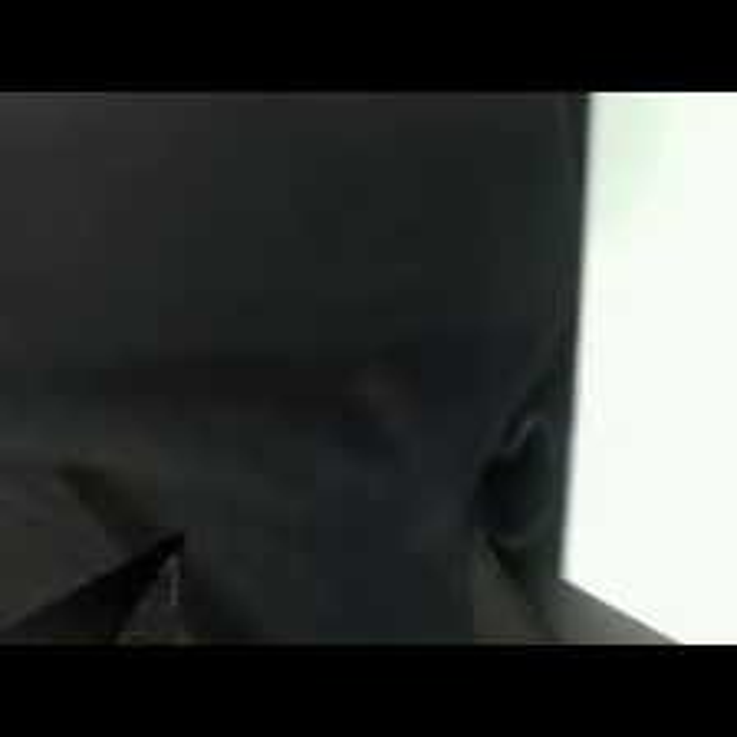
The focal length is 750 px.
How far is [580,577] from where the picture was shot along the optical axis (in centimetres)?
23.0

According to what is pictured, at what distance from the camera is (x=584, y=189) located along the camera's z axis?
0.590 feet

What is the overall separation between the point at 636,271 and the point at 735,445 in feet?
0.169

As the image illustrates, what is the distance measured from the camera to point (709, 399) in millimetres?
187

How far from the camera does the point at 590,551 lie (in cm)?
22.5

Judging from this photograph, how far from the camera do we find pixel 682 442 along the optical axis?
0.195 m

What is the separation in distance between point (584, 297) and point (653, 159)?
0.036m

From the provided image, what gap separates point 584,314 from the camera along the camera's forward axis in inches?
7.62

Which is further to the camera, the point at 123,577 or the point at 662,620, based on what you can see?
the point at 662,620

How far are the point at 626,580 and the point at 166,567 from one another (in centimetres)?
13.6

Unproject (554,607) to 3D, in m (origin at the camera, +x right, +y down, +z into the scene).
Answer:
(0.046, 0.039, 0.148)

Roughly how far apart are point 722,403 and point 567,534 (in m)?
0.061

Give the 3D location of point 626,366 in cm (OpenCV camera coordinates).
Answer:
(7.9, -1.1, 19.4)

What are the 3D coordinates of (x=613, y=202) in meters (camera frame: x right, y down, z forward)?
(0.069, -0.049, 0.178)

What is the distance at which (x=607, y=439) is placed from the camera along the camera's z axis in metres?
0.206

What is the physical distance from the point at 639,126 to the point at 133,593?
150 millimetres

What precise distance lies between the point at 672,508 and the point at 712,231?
76mm

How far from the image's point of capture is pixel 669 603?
0.220 metres

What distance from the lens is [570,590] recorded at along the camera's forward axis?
0.155m
